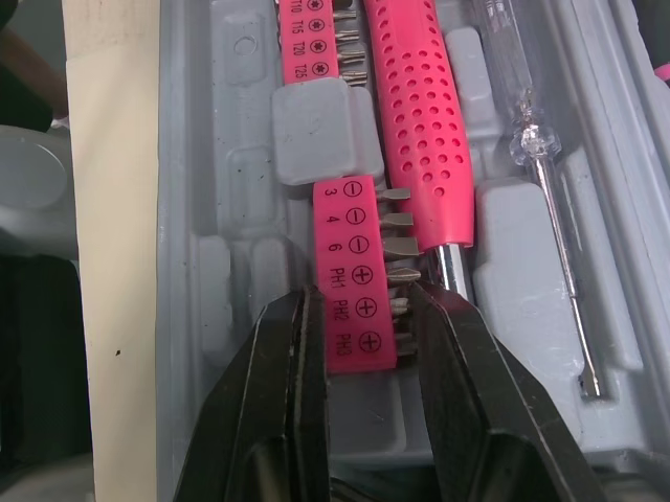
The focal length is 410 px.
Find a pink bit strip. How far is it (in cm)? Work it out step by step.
Location: (351, 272)
Edge pixels: (340, 177), (363, 372)
Size in the image = sqrt((363 - 340)**2 + (372 - 177)**2) = 196 px
True size ~ 4.9 cm
Depth = focal length * true size / size in the image = 410 * 4.9 / 196 = 10.3 cm
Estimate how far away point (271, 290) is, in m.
0.11
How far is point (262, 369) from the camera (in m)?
0.07
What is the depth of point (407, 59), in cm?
11.3
